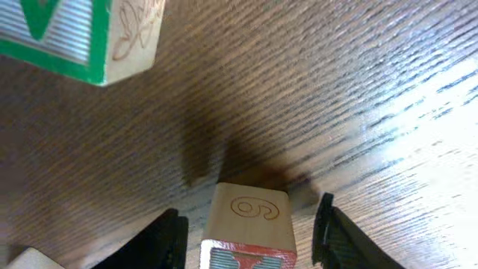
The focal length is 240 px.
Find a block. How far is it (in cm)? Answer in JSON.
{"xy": [248, 242], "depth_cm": 7.3}
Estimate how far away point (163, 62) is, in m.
0.084
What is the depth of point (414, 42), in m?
0.075
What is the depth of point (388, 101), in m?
0.083
